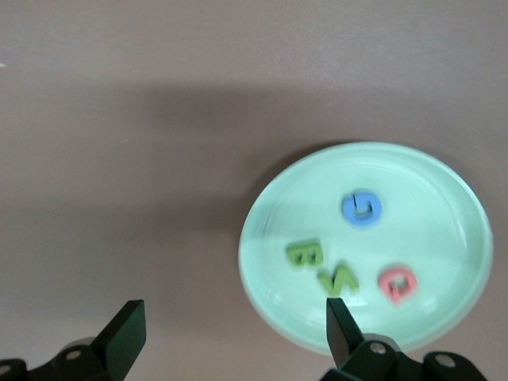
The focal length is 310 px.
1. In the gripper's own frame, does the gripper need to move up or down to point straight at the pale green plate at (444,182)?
up
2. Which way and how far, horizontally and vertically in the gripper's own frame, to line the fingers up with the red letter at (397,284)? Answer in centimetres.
right 14.0, then down 3.7
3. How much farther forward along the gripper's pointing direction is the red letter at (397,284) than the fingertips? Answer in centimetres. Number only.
10.7
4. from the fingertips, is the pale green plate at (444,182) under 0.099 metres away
no
